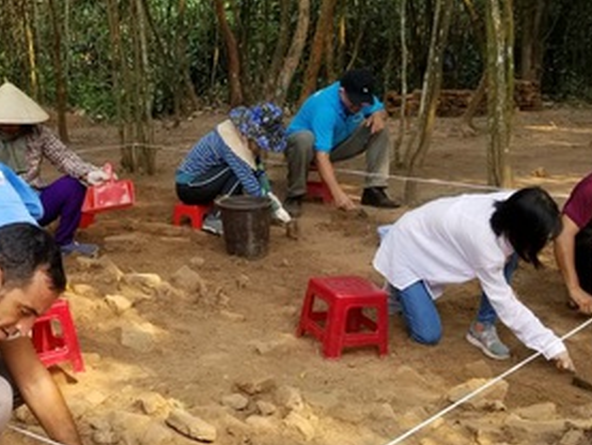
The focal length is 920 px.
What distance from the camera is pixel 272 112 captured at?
543 centimetres

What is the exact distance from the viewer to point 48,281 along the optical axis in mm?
2090

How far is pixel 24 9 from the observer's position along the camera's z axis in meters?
10.0

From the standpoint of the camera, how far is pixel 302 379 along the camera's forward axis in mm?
3922

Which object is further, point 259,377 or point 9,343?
point 259,377

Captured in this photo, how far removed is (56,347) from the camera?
12.1ft

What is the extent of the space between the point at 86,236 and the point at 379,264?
2.02 meters

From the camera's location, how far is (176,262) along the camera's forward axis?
17.1ft

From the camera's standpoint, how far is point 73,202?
4886 millimetres

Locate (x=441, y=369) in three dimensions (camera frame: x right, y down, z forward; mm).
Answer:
(602, 620, 4145)

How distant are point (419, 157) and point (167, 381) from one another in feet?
12.1

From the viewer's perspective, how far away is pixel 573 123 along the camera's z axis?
10.3 metres

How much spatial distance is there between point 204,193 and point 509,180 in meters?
1.96

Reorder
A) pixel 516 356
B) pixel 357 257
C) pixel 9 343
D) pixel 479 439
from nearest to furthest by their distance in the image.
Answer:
pixel 9 343 → pixel 479 439 → pixel 516 356 → pixel 357 257

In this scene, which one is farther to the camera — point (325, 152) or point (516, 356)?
point (325, 152)

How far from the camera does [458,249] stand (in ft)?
13.5

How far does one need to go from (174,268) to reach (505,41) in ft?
8.27

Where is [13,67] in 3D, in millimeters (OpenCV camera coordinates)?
(-3467, -1911, 10933)

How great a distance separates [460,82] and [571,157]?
4.77 meters

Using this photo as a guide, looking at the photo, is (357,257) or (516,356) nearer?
(516,356)

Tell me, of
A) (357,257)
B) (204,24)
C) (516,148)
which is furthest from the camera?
(204,24)

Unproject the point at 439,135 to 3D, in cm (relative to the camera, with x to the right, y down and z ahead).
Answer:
(139, -87, 950)

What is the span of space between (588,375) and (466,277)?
2.03 ft
